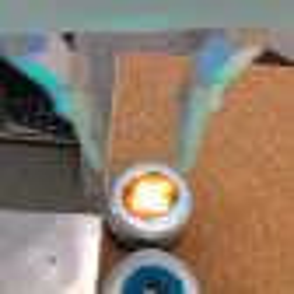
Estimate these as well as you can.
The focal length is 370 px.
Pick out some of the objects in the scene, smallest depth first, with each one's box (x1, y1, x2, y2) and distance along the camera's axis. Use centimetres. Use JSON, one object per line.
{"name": "silver metal plate", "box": [0, 210, 102, 294], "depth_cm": 70.4}
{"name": "black keyboard", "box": [7, 74, 77, 140], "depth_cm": 172.1}

